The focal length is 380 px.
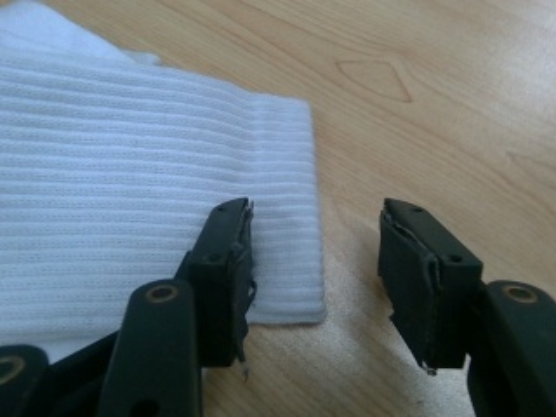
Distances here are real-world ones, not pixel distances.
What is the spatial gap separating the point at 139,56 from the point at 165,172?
0.073 m

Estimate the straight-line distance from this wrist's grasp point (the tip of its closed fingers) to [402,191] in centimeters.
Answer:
3.4

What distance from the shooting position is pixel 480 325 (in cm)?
6.6

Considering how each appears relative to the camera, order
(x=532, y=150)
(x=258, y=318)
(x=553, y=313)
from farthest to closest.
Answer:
(x=532, y=150) > (x=258, y=318) > (x=553, y=313)

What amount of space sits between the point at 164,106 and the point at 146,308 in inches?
2.36

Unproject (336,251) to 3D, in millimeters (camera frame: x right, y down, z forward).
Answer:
(18, 13, 115)

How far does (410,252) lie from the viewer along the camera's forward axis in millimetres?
75

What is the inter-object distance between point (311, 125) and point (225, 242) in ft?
0.228

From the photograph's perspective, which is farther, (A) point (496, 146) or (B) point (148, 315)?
(A) point (496, 146)

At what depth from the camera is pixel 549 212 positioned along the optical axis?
118 mm

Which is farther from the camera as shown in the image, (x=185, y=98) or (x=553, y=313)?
(x=185, y=98)

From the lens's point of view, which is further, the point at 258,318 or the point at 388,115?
the point at 388,115

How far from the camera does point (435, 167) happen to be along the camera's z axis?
0.125 meters

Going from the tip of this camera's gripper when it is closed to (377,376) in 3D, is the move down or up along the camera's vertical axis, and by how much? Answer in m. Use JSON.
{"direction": "down", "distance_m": 0.039}

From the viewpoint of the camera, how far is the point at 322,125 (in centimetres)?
13.2

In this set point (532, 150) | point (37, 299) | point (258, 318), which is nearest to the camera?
point (37, 299)

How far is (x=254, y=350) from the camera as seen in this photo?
0.343 feet

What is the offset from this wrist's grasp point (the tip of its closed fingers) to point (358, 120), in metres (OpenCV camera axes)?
(0.018, -0.037, 0.021)

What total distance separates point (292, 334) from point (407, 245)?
0.152 ft

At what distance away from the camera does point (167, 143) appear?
3.89 inches

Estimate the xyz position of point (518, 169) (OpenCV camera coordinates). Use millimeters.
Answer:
(81, -13, 125)

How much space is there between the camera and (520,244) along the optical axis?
4.52 inches

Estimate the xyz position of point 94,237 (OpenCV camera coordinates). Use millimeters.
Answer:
(-44, 7, 90)

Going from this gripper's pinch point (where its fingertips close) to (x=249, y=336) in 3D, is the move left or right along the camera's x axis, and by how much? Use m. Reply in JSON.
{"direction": "left", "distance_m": 0.019}

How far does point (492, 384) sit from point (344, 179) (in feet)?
0.243

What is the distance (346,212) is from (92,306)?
0.246 feet

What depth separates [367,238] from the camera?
0.116 metres
